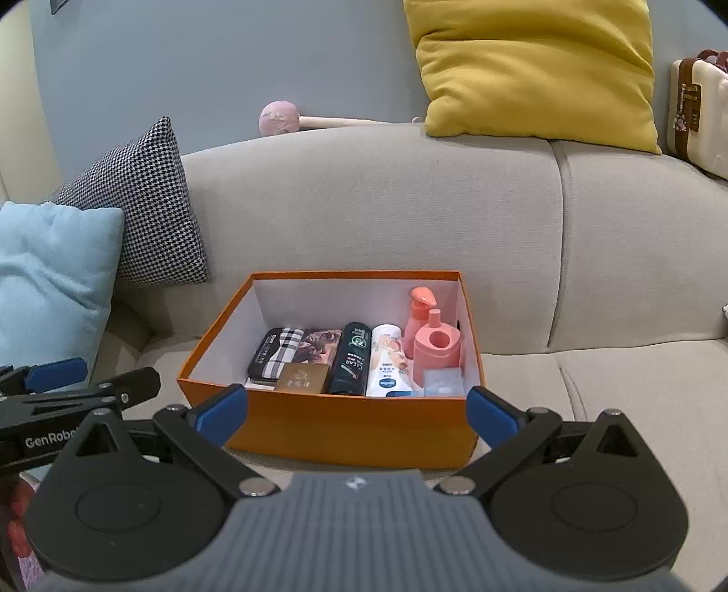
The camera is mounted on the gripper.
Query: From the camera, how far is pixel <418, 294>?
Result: about 40.2cm
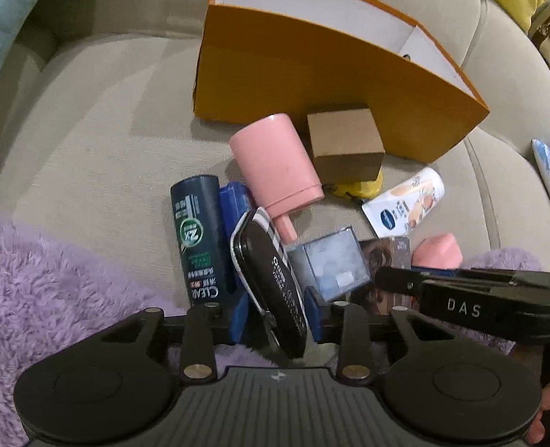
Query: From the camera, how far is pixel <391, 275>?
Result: about 16.3cm
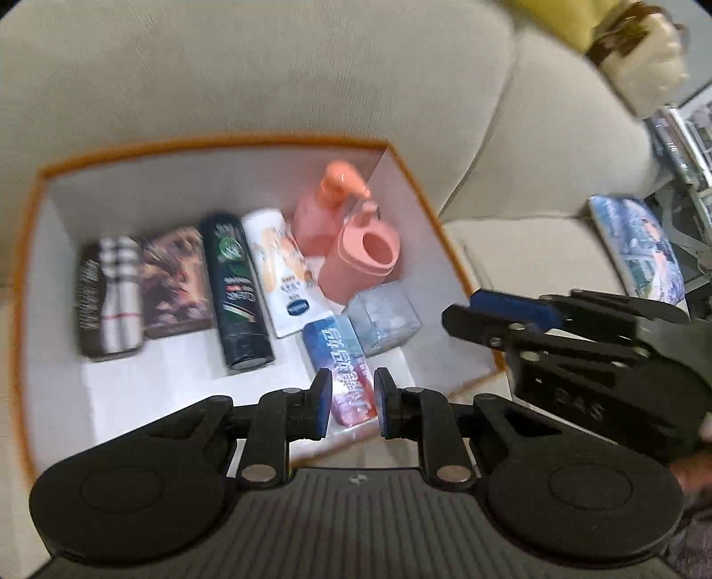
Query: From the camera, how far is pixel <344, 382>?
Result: about 24.8cm
